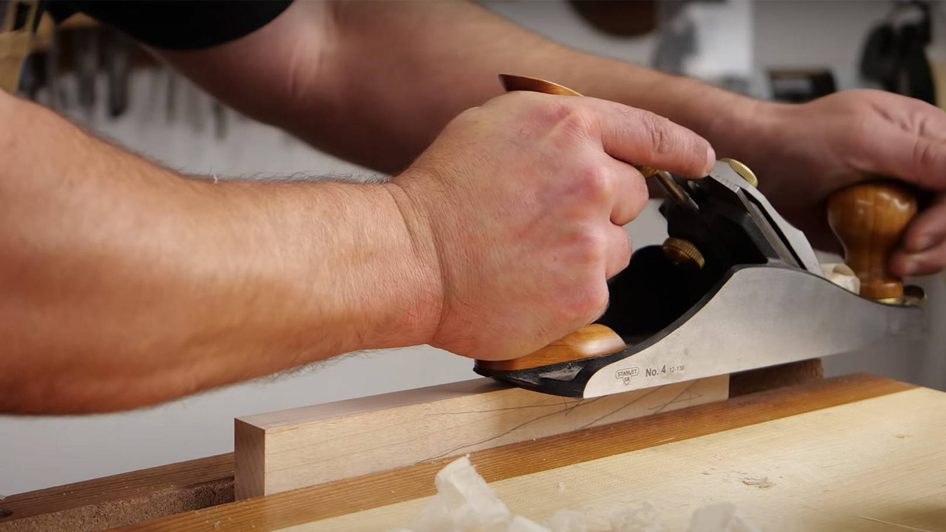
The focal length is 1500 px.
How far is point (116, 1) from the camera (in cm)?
85.1
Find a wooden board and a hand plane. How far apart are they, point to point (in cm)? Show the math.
Wooden board: pixel (427, 426), depth ≈ 62.5 cm
Hand plane: pixel (728, 288), depth ≈ 67.6 cm
Difference in the image plane ≈ 14.8 cm
Depth difference = 67.6 - 62.5 = 5.1 cm
Distance = √(difference in the image plane² + depth difference²) = √(14.8² + 5.1²) = 15.7 cm
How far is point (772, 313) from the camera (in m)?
0.70
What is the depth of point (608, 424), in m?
0.67
